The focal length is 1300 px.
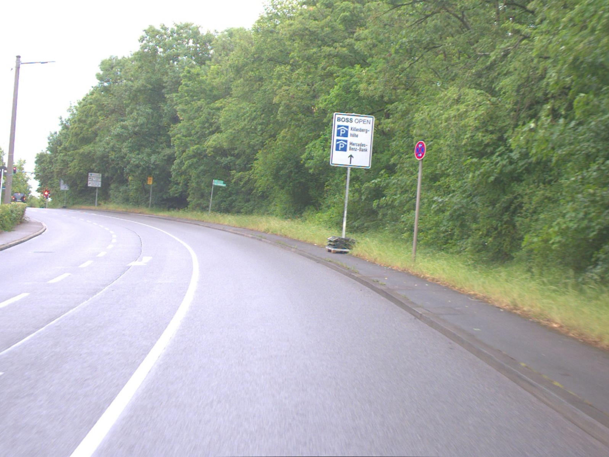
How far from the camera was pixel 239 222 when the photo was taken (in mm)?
77511

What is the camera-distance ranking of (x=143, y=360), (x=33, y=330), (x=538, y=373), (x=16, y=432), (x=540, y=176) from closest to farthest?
1. (x=16, y=432)
2. (x=538, y=373)
3. (x=143, y=360)
4. (x=33, y=330)
5. (x=540, y=176)

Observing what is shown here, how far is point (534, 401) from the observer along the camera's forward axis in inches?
406

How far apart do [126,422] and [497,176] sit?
73.2 feet

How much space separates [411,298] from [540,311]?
3.58 m

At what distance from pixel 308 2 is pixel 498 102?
3840 centimetres

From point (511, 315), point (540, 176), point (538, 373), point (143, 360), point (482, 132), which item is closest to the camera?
point (538, 373)

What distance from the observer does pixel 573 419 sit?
30.7 feet

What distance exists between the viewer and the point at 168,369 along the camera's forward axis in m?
12.2

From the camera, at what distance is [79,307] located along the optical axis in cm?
1969

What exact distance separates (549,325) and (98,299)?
25.0 ft

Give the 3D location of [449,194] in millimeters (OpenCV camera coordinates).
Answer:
(4168, -981, 37422)

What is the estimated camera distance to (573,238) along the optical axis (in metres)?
22.5

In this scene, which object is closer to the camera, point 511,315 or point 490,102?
point 511,315

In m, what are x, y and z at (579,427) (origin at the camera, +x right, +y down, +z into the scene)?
(1.94, 1.39, 9.17)

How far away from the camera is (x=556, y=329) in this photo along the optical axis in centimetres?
1570

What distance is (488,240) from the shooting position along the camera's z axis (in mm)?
30965

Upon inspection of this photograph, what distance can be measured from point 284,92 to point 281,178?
10.4 metres

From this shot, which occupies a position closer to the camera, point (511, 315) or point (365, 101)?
point (511, 315)

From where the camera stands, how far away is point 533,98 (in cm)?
2791

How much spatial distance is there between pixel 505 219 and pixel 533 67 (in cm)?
470

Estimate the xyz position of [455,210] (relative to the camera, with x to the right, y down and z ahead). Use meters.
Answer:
(3.64, -0.45, 31.45)

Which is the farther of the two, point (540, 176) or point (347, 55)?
point (347, 55)
